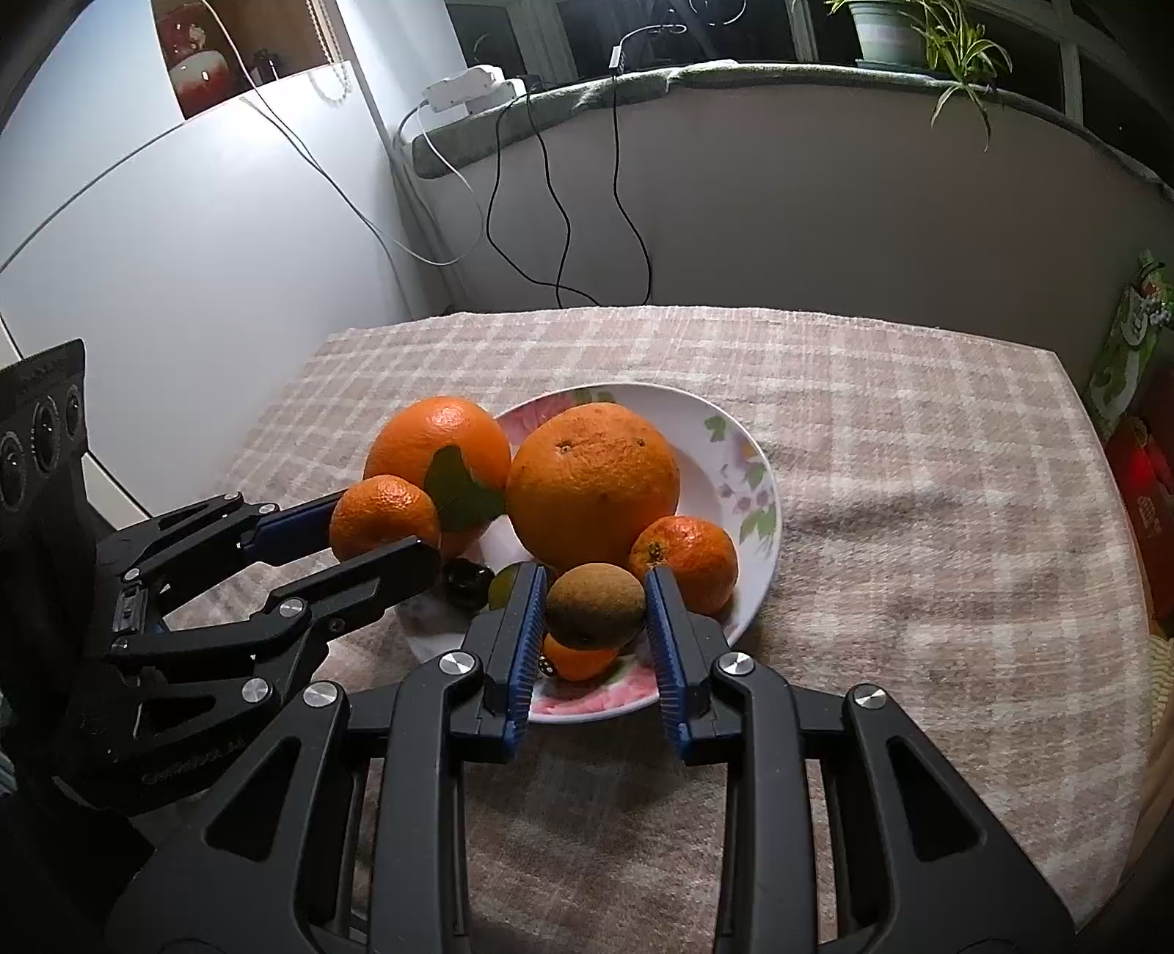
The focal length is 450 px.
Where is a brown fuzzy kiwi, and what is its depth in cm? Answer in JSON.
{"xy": [596, 601], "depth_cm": 11.4}
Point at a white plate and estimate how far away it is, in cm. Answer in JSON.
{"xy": [727, 478], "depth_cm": 19.9}
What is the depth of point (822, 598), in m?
0.172
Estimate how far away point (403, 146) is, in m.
0.564
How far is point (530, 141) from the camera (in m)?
0.497
